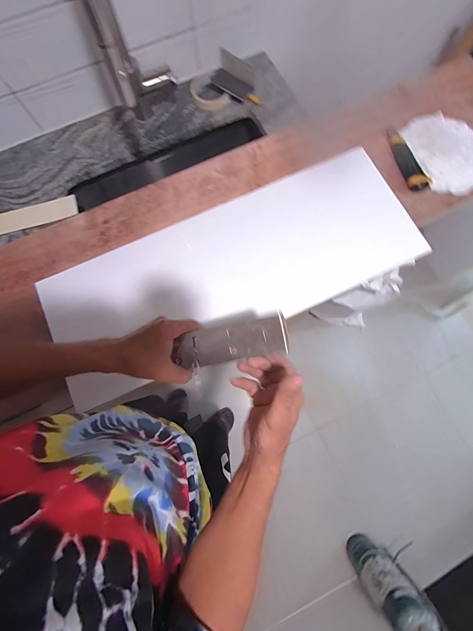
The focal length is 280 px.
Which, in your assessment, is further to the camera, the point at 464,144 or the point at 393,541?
the point at 393,541

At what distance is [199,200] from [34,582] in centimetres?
58.5

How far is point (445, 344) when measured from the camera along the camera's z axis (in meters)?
1.423

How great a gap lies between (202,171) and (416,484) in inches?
65.98

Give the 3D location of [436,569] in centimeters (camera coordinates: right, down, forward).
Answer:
(84.9, 107.3, 117.0)

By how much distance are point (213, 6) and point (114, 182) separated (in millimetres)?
427

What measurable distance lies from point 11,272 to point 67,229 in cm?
13.5

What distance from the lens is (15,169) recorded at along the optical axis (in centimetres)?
62.2

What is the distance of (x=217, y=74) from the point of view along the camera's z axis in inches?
26.94

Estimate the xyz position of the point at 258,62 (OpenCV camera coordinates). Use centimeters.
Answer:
(5.5, -63.6, 69.4)

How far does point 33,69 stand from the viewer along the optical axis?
53.6 cm

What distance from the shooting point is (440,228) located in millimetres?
1189

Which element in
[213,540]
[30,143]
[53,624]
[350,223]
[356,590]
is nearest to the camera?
[53,624]

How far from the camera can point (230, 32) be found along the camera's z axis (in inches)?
24.66

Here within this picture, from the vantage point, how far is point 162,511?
36.5cm

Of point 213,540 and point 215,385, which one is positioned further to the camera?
point 215,385

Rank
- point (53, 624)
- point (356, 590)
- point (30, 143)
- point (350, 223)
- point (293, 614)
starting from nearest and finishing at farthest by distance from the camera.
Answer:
point (53, 624)
point (350, 223)
point (30, 143)
point (356, 590)
point (293, 614)

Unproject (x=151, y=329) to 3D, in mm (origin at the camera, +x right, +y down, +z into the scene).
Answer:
(-114, 19, 372)

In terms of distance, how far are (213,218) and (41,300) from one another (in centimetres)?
36.4

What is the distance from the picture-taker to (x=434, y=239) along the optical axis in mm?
1225

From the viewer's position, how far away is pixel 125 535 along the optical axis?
0.867ft

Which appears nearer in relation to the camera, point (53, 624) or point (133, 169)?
point (53, 624)

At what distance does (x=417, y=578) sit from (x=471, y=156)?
157.5 cm
